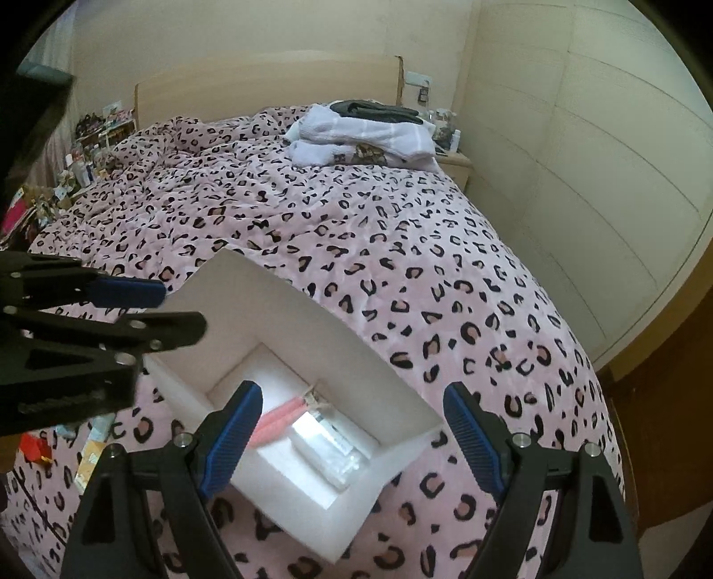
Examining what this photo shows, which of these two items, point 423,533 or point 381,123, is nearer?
point 423,533

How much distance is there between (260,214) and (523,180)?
1172 millimetres

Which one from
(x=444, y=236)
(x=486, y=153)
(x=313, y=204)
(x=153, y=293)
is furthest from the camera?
(x=486, y=153)

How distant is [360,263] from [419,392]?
24.7cm

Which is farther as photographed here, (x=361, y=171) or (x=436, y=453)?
(x=361, y=171)

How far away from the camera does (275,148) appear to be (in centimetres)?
84.4

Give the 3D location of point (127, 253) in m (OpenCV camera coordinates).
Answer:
(-0.509, -0.124, 0.460)

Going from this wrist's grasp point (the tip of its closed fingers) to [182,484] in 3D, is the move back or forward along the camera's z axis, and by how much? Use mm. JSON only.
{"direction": "back", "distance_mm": 76}

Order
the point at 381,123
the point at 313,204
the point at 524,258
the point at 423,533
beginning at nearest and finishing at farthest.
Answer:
the point at 423,533
the point at 313,204
the point at 381,123
the point at 524,258

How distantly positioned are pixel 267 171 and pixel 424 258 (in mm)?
558

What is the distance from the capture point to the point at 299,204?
0.605 metres

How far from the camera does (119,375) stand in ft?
0.201

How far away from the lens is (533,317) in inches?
16.28

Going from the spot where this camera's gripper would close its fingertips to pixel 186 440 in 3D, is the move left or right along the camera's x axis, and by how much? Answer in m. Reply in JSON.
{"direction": "left", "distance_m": 0.055}

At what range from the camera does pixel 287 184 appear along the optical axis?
2.236 ft

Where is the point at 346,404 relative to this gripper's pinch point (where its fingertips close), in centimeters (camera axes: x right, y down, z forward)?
(-0.6, 6.3, 14.1)

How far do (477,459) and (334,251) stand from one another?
0.439 meters

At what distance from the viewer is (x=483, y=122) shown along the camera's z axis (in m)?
1.156

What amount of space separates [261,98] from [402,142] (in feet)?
3.244

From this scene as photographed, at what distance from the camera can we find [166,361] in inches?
7.90

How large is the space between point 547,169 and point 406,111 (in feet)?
2.149

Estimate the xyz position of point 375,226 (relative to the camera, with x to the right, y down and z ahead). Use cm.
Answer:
(5.2, -17.2, 55.9)

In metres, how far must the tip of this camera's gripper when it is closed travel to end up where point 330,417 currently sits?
0.188

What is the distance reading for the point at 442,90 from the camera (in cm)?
128.6

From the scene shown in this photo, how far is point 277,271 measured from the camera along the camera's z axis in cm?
45.1

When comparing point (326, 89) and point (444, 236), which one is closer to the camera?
point (444, 236)

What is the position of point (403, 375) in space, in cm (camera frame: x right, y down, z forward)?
(6.7, 8.6, 33.5)
